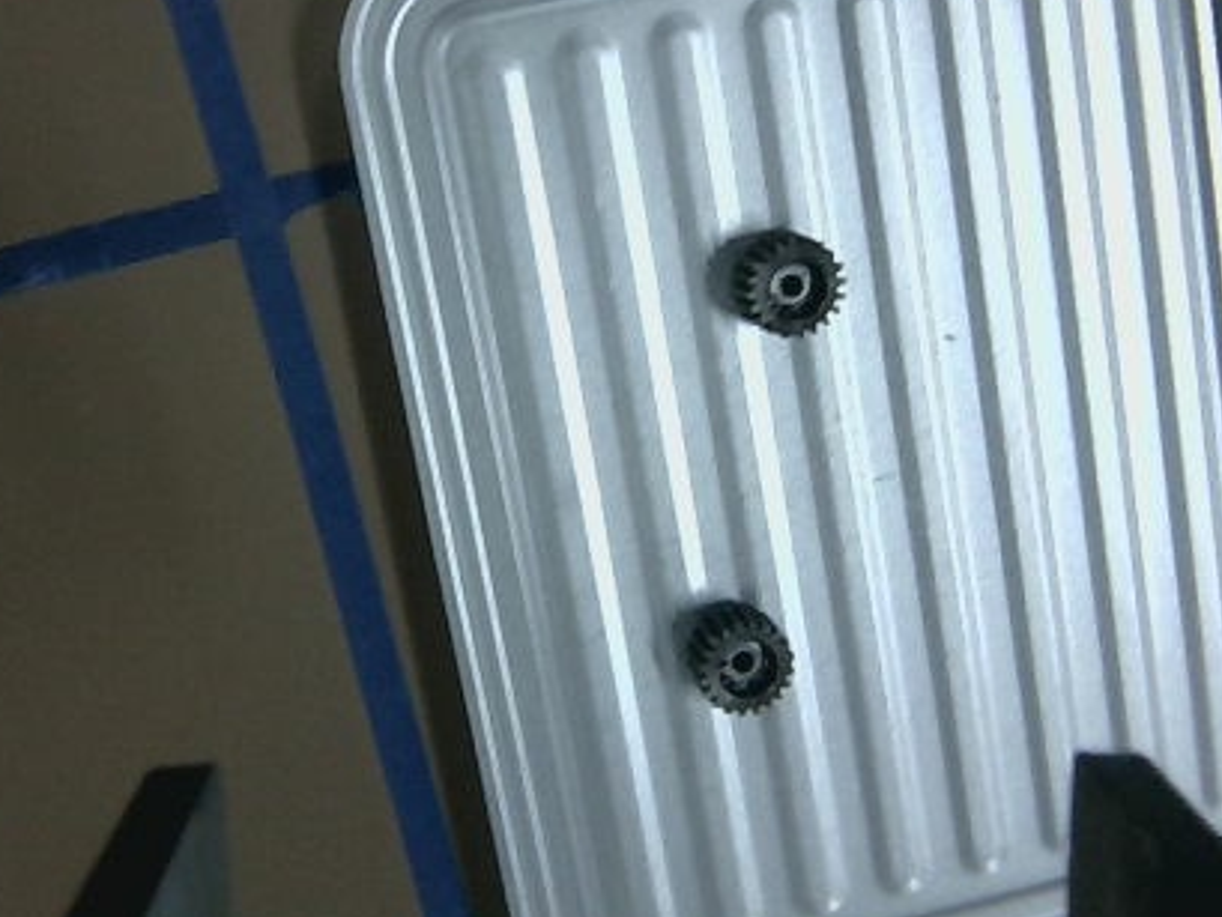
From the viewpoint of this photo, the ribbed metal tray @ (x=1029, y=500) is 12 inches away.
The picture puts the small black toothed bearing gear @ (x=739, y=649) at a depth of 12 inches.
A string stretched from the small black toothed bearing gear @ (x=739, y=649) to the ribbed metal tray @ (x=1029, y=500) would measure 3 inches.
